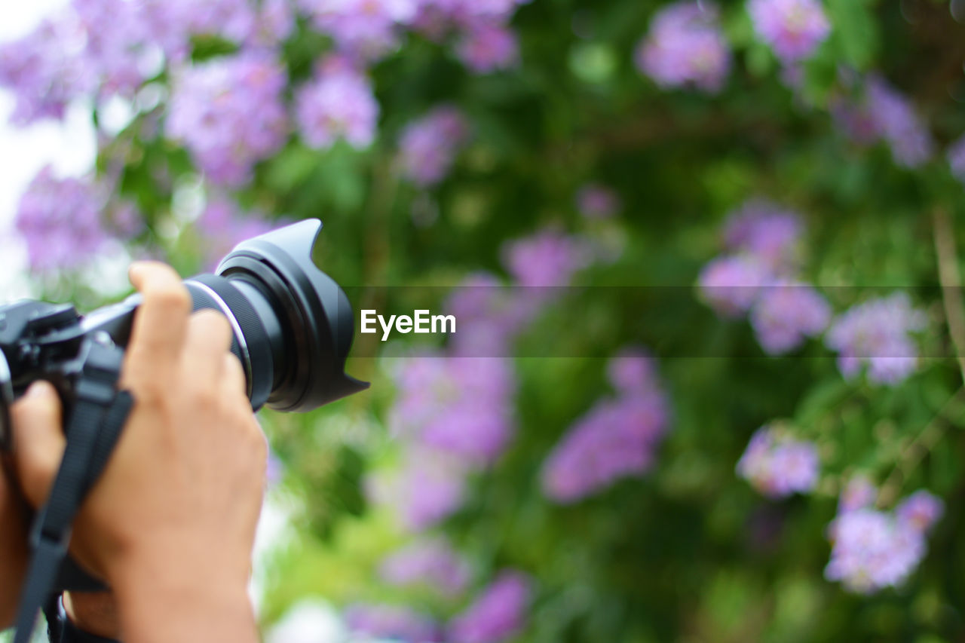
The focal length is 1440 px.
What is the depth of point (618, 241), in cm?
136.6
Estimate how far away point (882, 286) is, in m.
0.974
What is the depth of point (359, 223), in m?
1.057
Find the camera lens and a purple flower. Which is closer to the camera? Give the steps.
Camera lens: pixel (283, 319), depth ≈ 71.8 cm
Purple flower: pixel (610, 436), depth ≈ 120.2 cm
Comparison: 71.8 < 120.2
Closer: camera lens
